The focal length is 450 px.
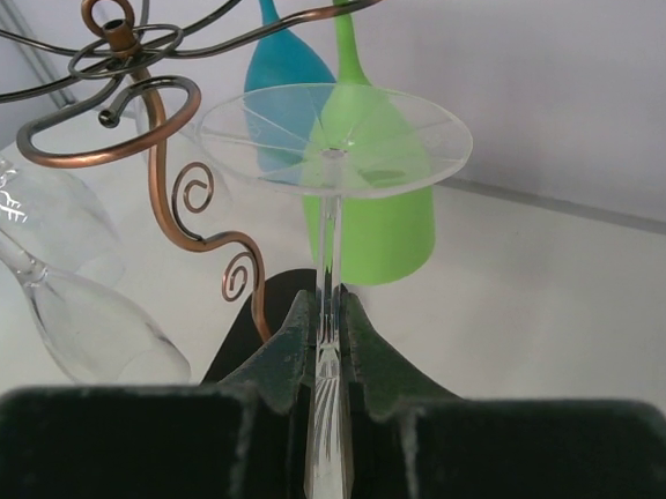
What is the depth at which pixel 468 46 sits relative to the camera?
484mm

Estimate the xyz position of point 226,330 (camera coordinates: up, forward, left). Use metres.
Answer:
(-0.088, 0.487, 0.115)

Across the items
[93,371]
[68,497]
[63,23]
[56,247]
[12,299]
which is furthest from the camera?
[63,23]

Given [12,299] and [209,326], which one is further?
[12,299]

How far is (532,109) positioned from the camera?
500 mm

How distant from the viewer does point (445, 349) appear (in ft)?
1.44

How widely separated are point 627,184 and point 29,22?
991 mm

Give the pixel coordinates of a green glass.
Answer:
(367,210)

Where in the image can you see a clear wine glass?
(334, 141)

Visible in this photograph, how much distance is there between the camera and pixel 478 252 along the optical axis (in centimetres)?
51.3

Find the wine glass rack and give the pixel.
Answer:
(124, 45)

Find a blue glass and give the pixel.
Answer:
(276, 101)

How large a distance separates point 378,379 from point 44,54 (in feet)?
3.41

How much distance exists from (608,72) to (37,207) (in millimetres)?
503

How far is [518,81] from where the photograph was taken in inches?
19.13

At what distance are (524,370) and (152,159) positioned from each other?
360 millimetres

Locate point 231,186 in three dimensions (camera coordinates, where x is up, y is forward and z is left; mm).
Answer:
(91, 652, 146)

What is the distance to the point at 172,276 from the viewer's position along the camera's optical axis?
0.55 metres

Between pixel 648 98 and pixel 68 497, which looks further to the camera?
pixel 648 98

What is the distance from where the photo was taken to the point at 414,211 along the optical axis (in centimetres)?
25.4

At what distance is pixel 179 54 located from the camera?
21.4 centimetres
